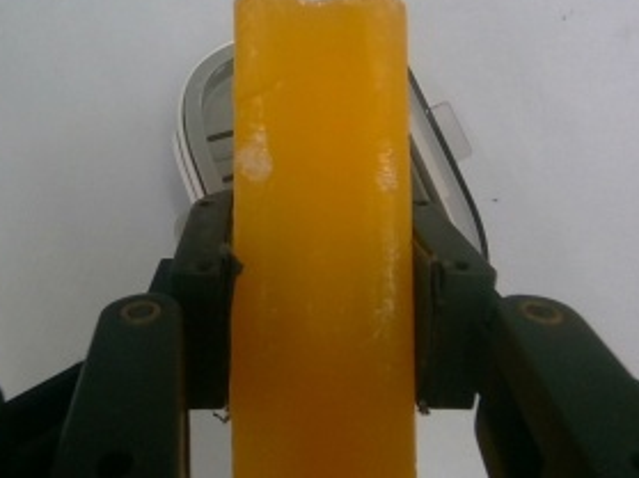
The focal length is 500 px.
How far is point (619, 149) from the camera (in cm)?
23.0
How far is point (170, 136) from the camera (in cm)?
22.6
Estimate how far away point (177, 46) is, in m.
0.23
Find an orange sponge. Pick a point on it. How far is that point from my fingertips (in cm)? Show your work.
Where the fingertips would meet: pixel (306, 232), depth ≈ 11.2 cm
Orange sponge: pixel (321, 227), depth ≈ 8.4 cm
Ahead = object depth − fingertip depth = 8.4 − 11.2 = -2.8 cm
Right of the fingertips ≈ 0.0 cm
Down from the fingertips ≈ -0.2 cm
Distance = √(ahead² + right² + down²) = √((-2.8)² + 0.0² + (-0.2)²) = 2.8 cm
